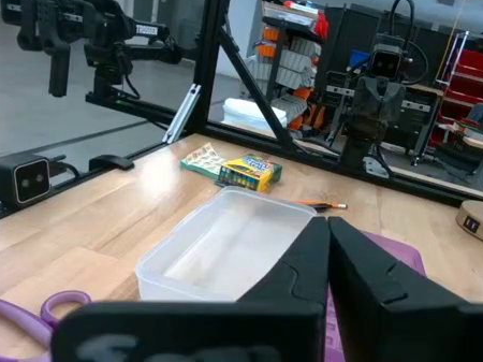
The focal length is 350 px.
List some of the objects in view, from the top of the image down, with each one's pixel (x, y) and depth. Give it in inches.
1. yellow crayon box: [251, 172], 22.7 in
2. clear plastic container: [227, 245], 16.2 in

